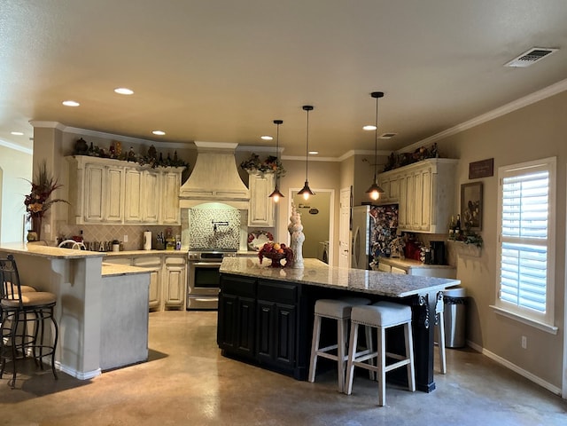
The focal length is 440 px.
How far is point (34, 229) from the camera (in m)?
6.037
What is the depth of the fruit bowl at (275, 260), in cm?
484.8
